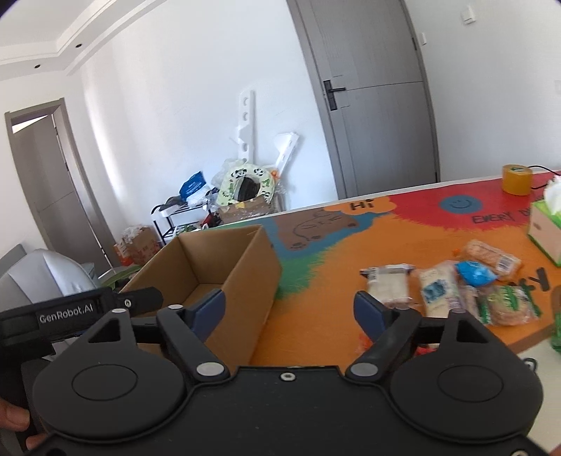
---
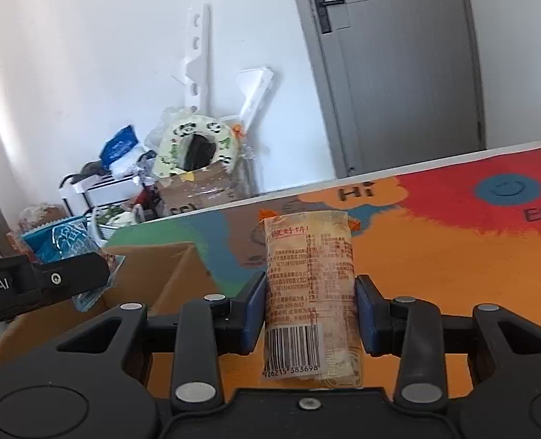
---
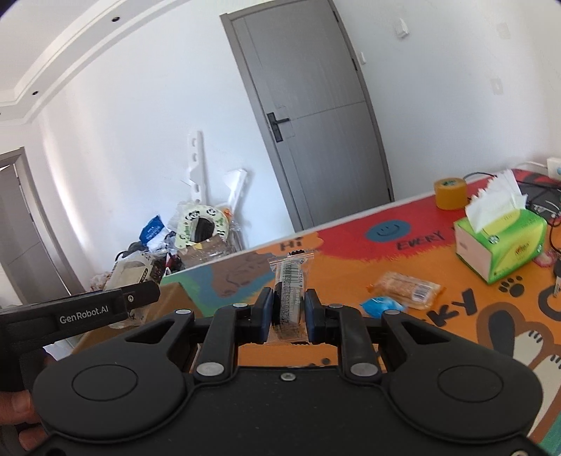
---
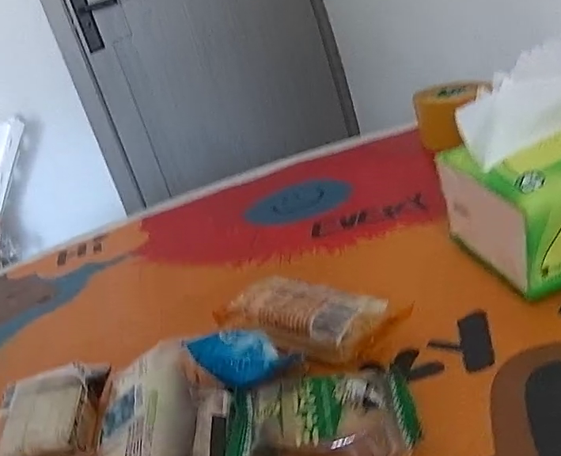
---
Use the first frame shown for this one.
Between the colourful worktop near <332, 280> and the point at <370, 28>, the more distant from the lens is the point at <370, 28>.
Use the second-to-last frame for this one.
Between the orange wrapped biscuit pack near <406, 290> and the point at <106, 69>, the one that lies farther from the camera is the point at <106, 69>.
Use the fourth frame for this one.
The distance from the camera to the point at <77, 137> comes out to 1.86 m.
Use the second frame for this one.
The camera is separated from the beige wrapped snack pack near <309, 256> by 0.13 m.
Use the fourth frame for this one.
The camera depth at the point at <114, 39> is 1.80 m.
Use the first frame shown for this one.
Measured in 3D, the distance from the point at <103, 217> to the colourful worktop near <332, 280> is 2.80 m.
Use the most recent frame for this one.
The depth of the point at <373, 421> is 0.22 m.
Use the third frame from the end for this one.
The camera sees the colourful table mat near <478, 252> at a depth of 0.36 m.
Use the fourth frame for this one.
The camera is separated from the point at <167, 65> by 1.87 m.
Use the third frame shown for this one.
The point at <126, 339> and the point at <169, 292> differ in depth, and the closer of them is the point at <126, 339>.
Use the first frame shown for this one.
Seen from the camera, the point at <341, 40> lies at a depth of 1.47 m.
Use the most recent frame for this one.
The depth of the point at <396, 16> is 1.44 m.
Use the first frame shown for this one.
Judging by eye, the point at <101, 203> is 2.24 m from the camera.
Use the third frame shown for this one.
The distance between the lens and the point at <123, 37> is 1.41 m.
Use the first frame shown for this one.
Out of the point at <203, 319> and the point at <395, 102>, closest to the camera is the point at <203, 319>.
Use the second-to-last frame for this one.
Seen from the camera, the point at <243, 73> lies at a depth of 1.65 m.
